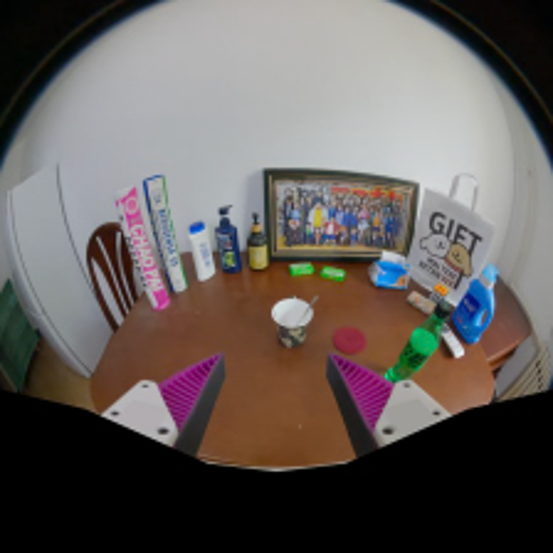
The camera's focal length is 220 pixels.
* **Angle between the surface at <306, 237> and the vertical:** 11°
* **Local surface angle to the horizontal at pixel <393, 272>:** 80°
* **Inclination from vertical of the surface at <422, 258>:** 4°
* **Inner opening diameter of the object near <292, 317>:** 8.4 centimetres
